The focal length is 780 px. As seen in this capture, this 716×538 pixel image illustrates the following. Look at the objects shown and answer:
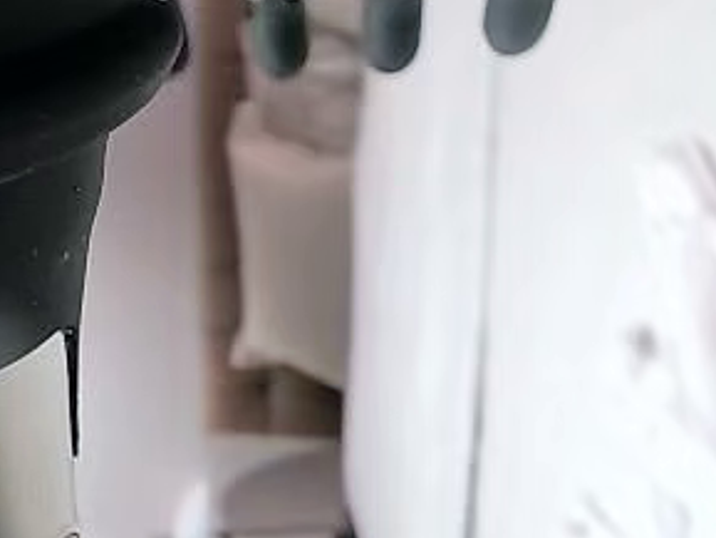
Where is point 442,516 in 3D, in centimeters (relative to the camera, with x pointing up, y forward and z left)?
(-30.3, 97.8, -10.1)

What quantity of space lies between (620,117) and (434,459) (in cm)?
51.4

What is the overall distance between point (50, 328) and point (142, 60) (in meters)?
0.028

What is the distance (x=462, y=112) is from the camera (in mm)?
964

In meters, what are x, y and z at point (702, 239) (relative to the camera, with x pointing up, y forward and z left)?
(0.020, 0.530, -0.219)

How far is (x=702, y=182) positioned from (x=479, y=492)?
49.2cm

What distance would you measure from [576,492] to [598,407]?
0.088 m

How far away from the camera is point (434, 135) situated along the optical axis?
3.403 ft

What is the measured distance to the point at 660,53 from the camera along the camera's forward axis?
0.611 m

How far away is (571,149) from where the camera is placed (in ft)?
2.415

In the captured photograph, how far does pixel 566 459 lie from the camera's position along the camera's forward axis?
0.732 meters

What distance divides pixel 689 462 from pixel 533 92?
1.303ft

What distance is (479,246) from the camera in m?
0.917

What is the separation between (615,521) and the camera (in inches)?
25.67

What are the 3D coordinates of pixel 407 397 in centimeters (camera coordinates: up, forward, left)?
(-17.7, 109.3, -6.6)

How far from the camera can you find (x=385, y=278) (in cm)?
118.9

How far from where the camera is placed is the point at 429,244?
1040 millimetres
